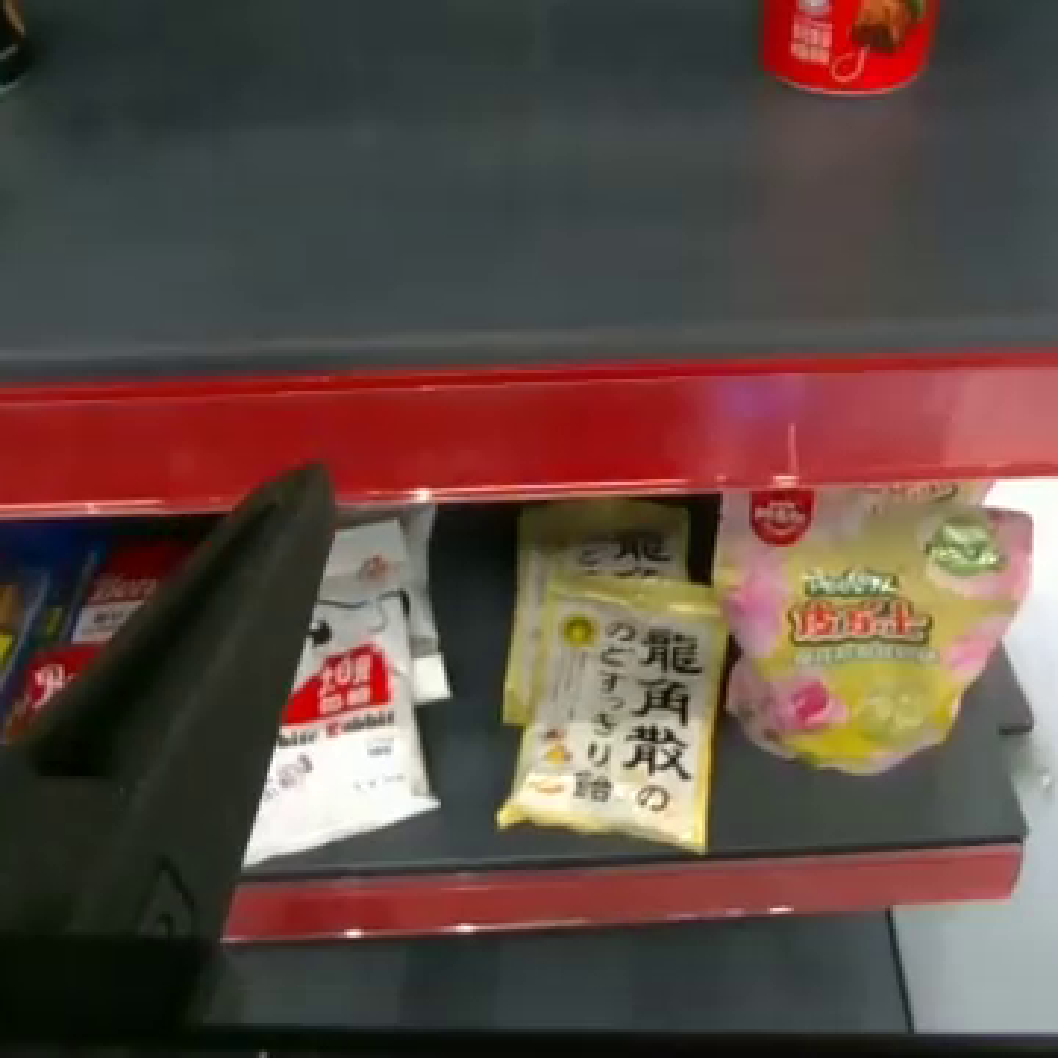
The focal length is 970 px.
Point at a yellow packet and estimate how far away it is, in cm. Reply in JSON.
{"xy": [618, 733], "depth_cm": 63.6}
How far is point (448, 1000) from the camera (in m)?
0.931
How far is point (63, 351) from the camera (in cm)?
28.4
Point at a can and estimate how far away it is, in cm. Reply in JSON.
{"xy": [841, 45], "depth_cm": 35.9}
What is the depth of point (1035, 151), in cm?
34.8
